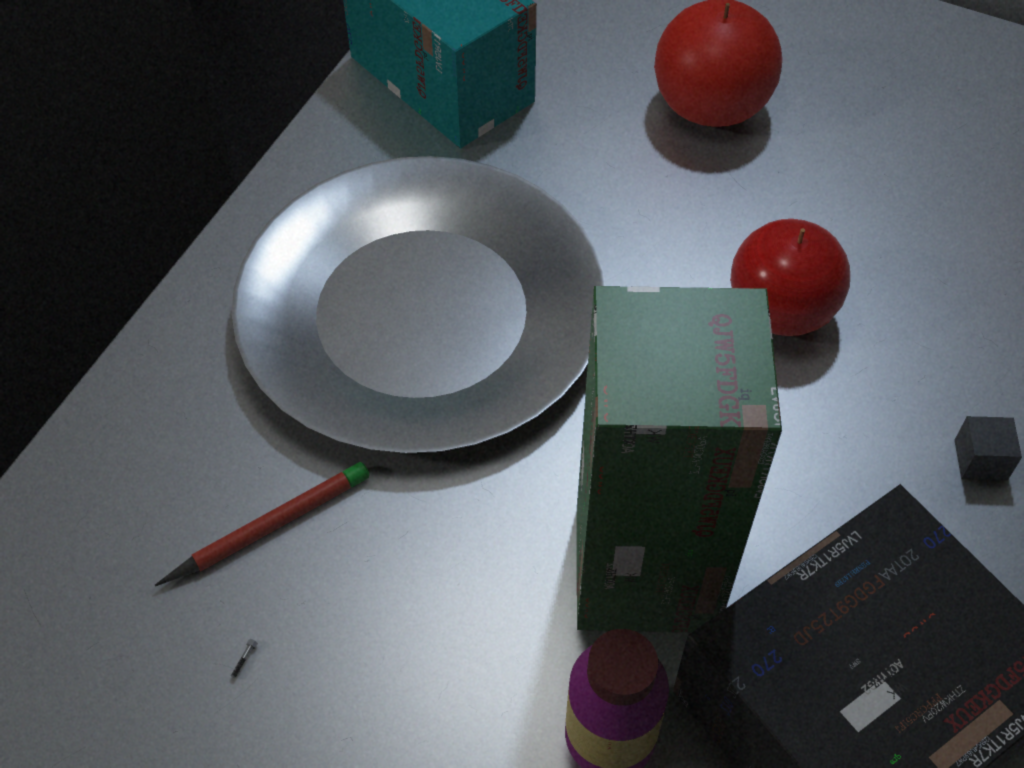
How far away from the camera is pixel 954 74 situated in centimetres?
89.8

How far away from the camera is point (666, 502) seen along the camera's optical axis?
559 mm

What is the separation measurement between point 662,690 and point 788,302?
25.0cm

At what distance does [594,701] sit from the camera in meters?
0.574

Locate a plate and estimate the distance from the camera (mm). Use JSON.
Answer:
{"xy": [417, 304], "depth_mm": 784}

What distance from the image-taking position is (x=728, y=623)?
0.599 metres

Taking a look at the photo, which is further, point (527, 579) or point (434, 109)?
point (434, 109)

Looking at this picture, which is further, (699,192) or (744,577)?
(699,192)

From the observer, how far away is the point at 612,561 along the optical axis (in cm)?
60.6

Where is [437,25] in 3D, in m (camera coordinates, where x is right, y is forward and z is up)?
(-0.045, 0.803, 0.218)

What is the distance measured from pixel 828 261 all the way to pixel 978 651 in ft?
0.778

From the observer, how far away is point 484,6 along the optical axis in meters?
0.813

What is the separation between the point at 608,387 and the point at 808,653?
168mm

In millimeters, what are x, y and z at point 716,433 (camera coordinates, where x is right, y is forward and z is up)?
(79, 512, -19)

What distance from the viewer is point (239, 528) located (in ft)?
2.279

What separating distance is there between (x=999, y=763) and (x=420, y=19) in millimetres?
526

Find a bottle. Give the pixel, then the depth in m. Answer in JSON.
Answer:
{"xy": [616, 702], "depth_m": 0.566}

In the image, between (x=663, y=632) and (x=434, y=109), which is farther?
(x=434, y=109)

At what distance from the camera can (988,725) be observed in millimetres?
572
